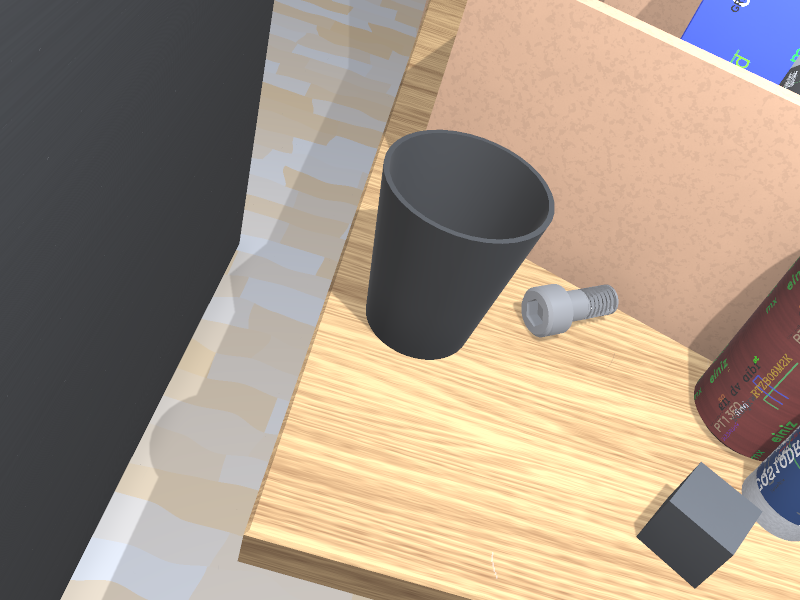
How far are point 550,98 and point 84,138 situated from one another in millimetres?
364

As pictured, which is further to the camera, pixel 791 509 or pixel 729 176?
pixel 729 176

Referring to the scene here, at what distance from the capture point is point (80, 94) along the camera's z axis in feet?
1.91

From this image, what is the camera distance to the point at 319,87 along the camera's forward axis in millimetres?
1908

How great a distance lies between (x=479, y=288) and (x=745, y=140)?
16.9cm

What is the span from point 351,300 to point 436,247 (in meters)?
0.10

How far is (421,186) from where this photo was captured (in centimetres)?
44.7

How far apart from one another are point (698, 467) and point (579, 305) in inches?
4.89

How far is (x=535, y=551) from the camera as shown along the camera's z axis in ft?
1.26

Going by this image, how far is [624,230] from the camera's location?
492 millimetres

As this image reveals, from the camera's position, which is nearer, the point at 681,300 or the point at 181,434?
the point at 681,300

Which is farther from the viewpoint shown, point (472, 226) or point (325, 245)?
point (325, 245)

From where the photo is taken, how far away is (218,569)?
40.61 inches

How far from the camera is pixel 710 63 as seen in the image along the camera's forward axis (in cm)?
41.5

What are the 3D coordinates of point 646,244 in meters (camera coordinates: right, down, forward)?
(0.153, -0.034, 0.490)

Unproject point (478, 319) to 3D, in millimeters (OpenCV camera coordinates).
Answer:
(43, 11, 437)

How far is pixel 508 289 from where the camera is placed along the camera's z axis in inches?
20.21

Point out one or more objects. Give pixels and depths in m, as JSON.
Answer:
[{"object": "bolt", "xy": [564, 307], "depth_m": 0.471}, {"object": "cube", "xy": [699, 525], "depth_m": 0.373}]
